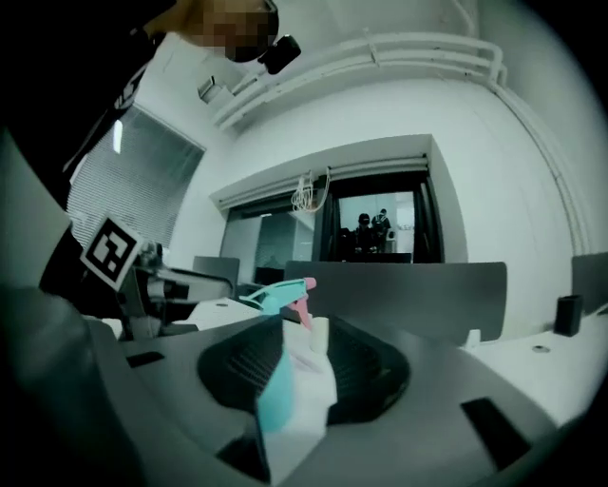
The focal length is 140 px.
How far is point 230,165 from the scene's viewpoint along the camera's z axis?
4.868ft

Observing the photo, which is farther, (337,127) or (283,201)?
(283,201)

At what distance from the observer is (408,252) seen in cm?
92.3

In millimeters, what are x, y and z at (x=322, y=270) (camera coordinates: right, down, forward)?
(63, 93, 500)

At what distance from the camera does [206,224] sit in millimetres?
1557

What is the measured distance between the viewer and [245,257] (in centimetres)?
157.0

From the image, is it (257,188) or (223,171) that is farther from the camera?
(223,171)

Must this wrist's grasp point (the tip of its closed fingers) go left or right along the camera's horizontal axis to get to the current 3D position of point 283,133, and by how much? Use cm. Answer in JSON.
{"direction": "left", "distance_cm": 19.0}

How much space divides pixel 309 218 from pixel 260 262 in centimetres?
68.5

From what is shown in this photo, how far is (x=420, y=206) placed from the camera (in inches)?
31.87

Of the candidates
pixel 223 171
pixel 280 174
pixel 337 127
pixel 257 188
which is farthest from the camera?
pixel 223 171

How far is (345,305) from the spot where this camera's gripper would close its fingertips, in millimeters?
383

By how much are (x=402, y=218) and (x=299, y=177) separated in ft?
2.83

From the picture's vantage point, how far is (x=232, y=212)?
1812 millimetres

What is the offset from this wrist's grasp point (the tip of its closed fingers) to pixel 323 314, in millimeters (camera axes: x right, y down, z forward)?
(72, 188, 359)

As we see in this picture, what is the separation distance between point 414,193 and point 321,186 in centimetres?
71.6

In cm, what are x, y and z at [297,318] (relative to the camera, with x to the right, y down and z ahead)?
(-2.6, 28.1, 51.4)

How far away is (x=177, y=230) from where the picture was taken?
1.26m

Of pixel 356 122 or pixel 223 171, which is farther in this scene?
pixel 223 171

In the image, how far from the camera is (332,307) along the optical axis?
0.45 m

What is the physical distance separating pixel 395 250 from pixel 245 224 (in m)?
1.62

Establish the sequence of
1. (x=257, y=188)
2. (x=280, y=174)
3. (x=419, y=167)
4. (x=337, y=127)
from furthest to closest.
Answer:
(x=257, y=188) > (x=280, y=174) > (x=337, y=127) > (x=419, y=167)

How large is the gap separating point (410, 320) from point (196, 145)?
236.7 centimetres

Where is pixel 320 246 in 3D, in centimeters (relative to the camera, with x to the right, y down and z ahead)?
(10.5, 1.7, 94.6)

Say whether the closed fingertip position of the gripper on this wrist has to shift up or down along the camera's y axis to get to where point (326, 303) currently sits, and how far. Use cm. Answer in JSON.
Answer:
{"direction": "down", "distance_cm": 15.0}

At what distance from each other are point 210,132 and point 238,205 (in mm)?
1098

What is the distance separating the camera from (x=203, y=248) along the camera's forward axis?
153.5 cm
